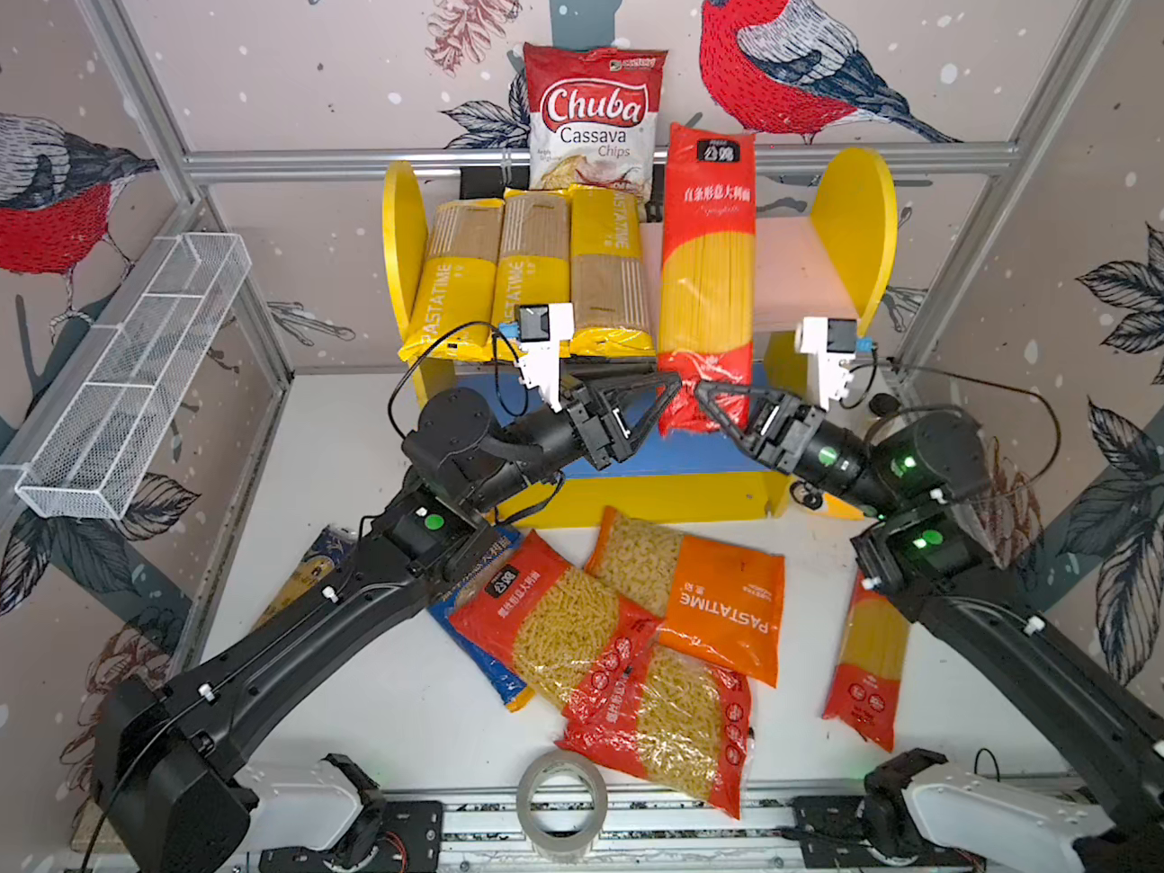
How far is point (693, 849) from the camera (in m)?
0.740
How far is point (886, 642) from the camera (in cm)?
87.3
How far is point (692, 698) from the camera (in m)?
0.820
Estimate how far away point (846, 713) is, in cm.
80.7
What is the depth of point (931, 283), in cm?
113.2
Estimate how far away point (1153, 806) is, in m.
0.398
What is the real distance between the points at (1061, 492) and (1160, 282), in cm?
29.2
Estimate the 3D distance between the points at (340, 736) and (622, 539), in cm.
45.3
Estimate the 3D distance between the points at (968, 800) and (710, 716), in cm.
29.0
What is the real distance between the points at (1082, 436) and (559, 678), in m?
0.730
